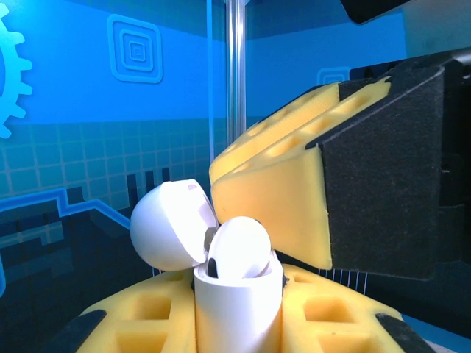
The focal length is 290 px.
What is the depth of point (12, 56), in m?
0.41
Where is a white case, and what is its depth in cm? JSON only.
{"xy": [238, 312], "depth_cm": 6.1}
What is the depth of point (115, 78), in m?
0.53
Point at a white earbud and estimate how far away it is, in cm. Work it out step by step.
Pixel: (239, 246)
Edges: (241, 217), (241, 279)
Size in the image = 279 − 217 = 62 px
Real size ≈ 1.5 cm
Distance from the camera = focal length × real size / size in the image = 290 × 1.5 / 62 = 7.0 cm
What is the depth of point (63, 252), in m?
0.49
